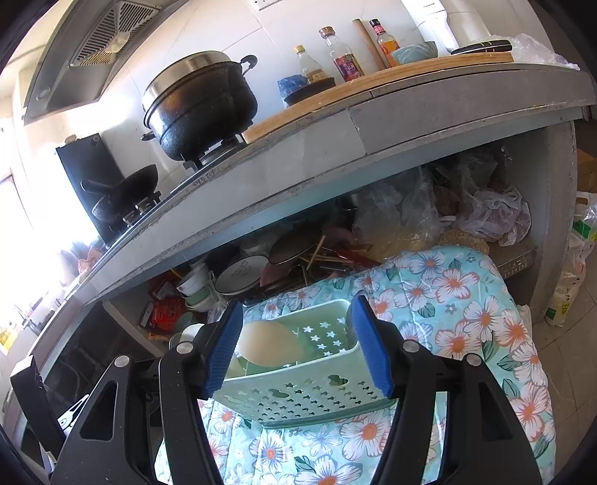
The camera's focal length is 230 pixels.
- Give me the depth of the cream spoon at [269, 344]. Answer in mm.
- The depth is 181 mm.
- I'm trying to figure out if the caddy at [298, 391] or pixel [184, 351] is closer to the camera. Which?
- The closer one is pixel [184, 351].
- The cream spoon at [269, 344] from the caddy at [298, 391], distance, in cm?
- They're about 5.7 cm apart.
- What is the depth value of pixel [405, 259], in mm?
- 375 mm.
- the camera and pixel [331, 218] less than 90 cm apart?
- Yes
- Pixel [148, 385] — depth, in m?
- The depth is 0.061 m.
